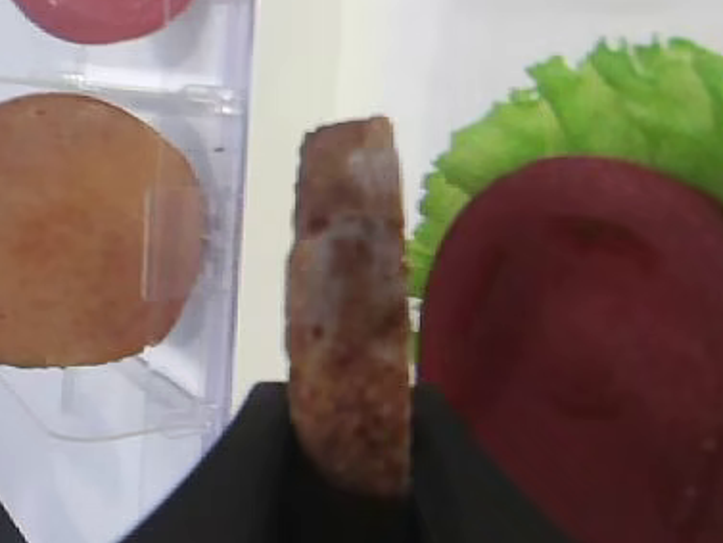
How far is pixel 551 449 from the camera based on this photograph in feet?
0.565

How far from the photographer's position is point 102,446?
468mm

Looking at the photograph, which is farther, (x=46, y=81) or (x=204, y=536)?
(x=46, y=81)

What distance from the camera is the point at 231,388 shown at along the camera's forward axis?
0.291m

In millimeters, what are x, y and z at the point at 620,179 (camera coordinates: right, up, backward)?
(42, 15, -152)

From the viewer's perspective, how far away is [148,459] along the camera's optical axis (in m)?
0.409

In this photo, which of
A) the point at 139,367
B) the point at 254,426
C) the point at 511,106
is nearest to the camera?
the point at 254,426

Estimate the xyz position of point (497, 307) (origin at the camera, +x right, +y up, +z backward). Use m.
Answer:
(0.026, -0.007, -0.181)

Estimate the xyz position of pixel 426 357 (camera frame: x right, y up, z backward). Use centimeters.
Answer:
(1.4, -1.8, -19.7)

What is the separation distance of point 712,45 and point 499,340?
0.220 feet

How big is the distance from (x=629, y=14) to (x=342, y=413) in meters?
0.121

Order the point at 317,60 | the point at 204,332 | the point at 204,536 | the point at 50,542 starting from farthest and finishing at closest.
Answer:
the point at 50,542, the point at 204,332, the point at 317,60, the point at 204,536

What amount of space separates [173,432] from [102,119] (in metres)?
0.116

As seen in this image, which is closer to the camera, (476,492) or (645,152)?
(476,492)

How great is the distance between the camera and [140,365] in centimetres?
40.8

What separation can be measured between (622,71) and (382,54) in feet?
0.349

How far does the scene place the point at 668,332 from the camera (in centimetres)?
14.9

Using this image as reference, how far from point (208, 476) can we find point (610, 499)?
0.093 metres

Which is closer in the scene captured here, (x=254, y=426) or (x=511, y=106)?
(x=254, y=426)

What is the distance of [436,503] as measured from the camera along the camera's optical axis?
9.0 cm

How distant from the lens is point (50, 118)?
0.308 meters

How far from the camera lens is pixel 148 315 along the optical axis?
0.332 meters

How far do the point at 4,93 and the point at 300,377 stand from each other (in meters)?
0.533
